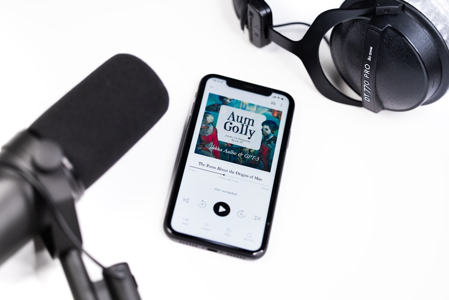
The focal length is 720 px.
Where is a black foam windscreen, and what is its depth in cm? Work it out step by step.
Location: (104, 114)
Edges: (63, 151), (154, 73)
Span in pixels = sqrt((154 - 63)^2 + (151 - 73)^2) = 120 px
True span: about 7.7 cm
Distance from the camera = focal length * true span / span in pixels = 720 * 7.7 / 120 = 46.2 cm
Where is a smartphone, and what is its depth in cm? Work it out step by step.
Location: (230, 167)
Edges: (213, 251), (247, 82)
Span in pixels = sqrt((247 - 213)^2 + (251 - 82)^2) = 172 px
True span: about 14.0 cm
Distance from the camera = focal length * true span / span in pixels = 720 * 14.0 / 172 = 58.6 cm
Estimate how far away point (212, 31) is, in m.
0.635
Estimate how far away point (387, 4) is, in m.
0.541
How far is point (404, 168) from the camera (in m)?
0.609
